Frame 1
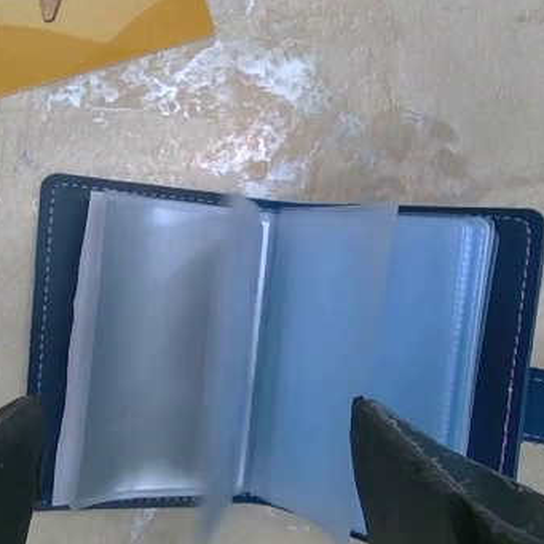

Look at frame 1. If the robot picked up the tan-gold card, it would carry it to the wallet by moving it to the right in the frame.
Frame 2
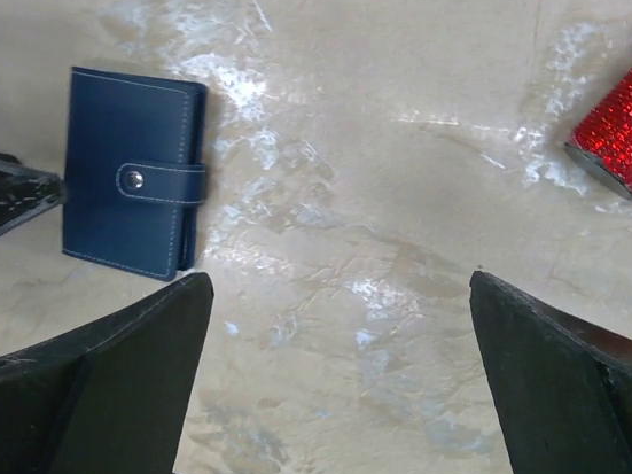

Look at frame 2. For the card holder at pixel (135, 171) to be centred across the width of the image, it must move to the right.
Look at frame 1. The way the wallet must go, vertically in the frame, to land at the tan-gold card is up.
